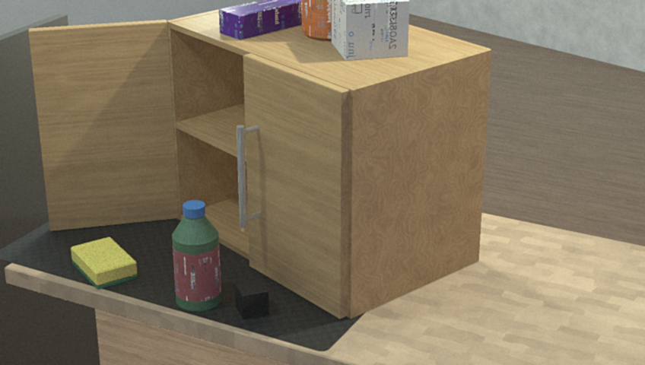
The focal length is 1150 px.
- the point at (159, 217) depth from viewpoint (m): 1.8
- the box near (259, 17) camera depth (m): 1.6
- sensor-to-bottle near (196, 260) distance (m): 1.6
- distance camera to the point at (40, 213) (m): 2.2
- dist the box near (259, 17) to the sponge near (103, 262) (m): 0.4
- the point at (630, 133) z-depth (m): 4.1
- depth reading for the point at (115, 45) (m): 1.7
